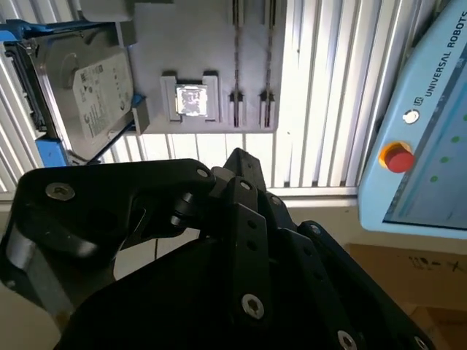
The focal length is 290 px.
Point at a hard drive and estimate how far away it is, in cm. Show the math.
Position in the image: (74, 72)
Edges: (59, 32), (103, 148)
Size in pixels = √((103 − 59)² + (148 − 32)²) = 124 px
Actual size ≈ 10.0 cm
Depth = focal length × actual size / size in pixels = 290 × 10.0 / 124 = 23.4 cm
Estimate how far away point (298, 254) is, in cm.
8.6
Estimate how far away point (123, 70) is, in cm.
30.5
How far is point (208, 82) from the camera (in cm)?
32.6
